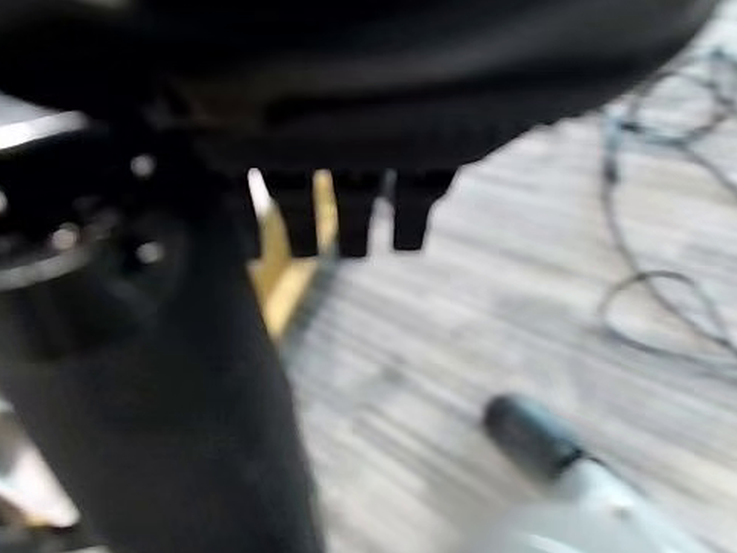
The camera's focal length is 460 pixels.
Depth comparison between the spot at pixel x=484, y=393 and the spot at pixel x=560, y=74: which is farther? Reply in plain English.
Farther: the spot at pixel x=484, y=393
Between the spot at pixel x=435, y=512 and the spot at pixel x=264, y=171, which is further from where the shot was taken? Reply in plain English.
The spot at pixel x=435, y=512, I'd say.
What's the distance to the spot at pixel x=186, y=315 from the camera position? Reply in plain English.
The spot at pixel x=186, y=315 sits about 77 millimeters away.
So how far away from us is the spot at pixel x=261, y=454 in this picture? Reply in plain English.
The camera is 101 millimeters from the spot at pixel x=261, y=454.
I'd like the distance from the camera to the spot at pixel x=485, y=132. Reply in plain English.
Roughly 64 millimeters from the viewpoint.
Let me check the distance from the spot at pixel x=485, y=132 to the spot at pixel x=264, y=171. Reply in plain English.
About 38 millimeters apart.
